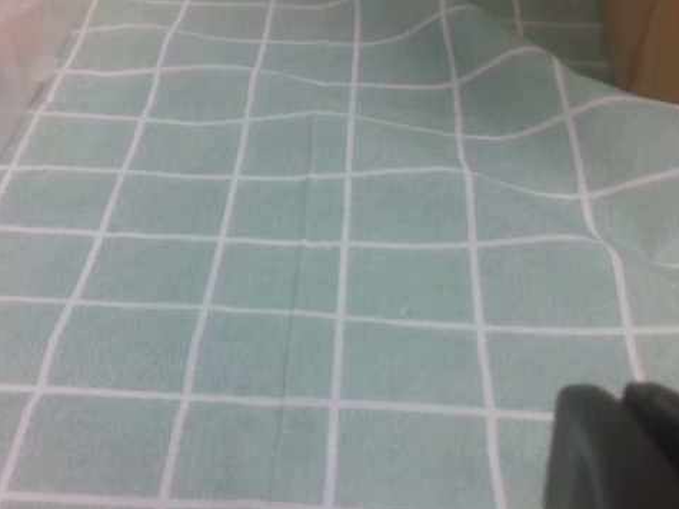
Prompt: What's the depth of pixel (x=82, y=449) in this frame in m? Roughly is fine. Reply in plain English.
Response: Roughly 0.25 metres.

Prompt: Along the viewing direction, how far away is pixel (x=473, y=126) in m? Roughly is fine. Reply in plain English.
Response: It's about 0.37 metres away.

Prompt: Is distance camera to pixel (x=572, y=62) smaller than 0.8 metres? (Y/N)
Response: Y.

Prompt: Estimate depth: pixel (x=502, y=218). Report lengths in m. Roughly is fine. Reply in plain English.
Response: 0.33 metres, roughly.

